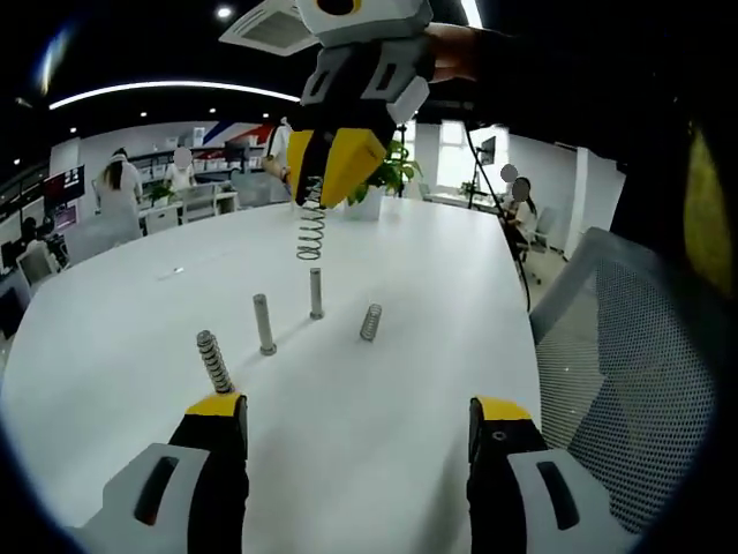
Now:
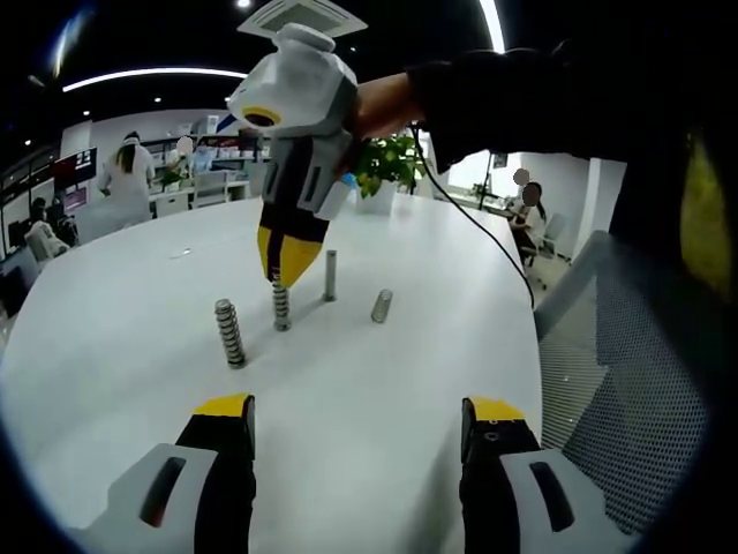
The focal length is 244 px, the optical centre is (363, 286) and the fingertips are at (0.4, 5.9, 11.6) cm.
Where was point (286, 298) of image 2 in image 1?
[269, 323]
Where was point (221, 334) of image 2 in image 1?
[206, 365]
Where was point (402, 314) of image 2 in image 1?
[393, 328]
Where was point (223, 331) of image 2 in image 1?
[207, 363]
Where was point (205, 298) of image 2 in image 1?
[194, 321]
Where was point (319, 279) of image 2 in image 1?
[305, 298]
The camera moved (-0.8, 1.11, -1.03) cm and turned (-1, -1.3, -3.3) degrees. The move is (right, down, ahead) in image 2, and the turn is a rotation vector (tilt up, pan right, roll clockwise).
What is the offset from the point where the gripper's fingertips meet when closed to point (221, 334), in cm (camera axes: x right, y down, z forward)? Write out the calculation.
In image 1: (206, 365)
Lens distortion: too large to triangulate
Depth by eye ≈ 15.6 cm
Right of the camera ≈ -10.5 cm
Down from the camera ≈ 3.5 cm
Offset = (right, down, depth) - fingertips = (-10.5, 3.5, 15.6) - (0.4, 5.9, 11.6) = (-10.9, -2.4, 4.0) cm
Would the fingertips close on that exact spot? no
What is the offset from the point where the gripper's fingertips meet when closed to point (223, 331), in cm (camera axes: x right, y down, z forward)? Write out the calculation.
In image 1: (207, 363)
Lens distortion: too large to triangulate
Depth by eye ≈ 15.4 cm
Right of the camera ≈ -10.2 cm
Down from the camera ≈ 3.3 cm
Offset = (right, down, depth) - fingertips = (-10.2, 3.3, 15.4) - (0.4, 5.9, 11.6) = (-10.6, -2.6, 3.8) cm
Would the fingertips close on that exact spot? no
